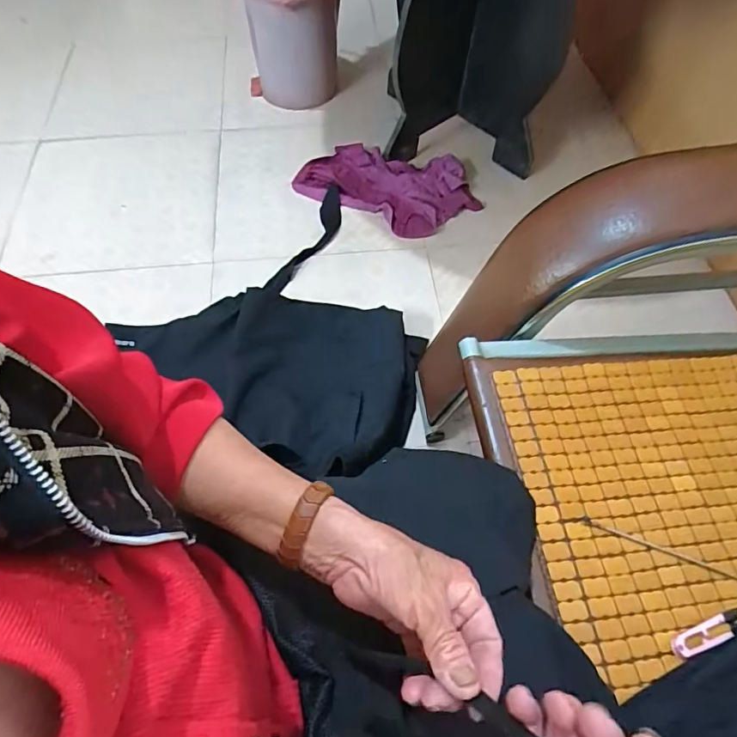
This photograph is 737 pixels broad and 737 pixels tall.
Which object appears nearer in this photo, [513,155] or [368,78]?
[513,155]

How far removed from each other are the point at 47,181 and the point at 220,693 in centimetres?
145.5

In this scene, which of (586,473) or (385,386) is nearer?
(586,473)

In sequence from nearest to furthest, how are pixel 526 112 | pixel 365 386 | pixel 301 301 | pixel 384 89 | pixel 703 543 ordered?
pixel 703 543 < pixel 365 386 < pixel 301 301 < pixel 526 112 < pixel 384 89

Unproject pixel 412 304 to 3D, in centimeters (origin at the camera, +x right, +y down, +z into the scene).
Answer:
(9.5, -14.0, 108.5)

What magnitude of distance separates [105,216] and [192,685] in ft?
4.396

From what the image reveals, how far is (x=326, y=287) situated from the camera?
1102 mm

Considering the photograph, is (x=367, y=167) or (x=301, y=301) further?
(x=367, y=167)

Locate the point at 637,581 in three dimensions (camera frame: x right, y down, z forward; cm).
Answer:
(27.5, 21.9, 50.1)

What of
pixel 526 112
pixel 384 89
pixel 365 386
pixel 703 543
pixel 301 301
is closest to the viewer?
pixel 703 543

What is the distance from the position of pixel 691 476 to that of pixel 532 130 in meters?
0.970

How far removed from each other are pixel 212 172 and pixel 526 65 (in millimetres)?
784

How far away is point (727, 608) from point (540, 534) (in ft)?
0.643

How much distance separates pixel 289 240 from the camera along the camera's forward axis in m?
1.224

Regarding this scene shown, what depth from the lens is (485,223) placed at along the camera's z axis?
123.0 cm

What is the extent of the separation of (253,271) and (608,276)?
2.670 ft

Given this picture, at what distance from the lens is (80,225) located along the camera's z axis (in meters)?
1.247

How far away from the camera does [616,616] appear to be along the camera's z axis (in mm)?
479

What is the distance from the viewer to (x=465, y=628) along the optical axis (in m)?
0.290

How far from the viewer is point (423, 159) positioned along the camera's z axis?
1.336m

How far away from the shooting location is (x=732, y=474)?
578mm

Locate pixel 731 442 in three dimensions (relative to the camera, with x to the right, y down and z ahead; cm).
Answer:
(43.5, 9.0, 59.9)

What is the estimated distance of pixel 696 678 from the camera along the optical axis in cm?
44.1
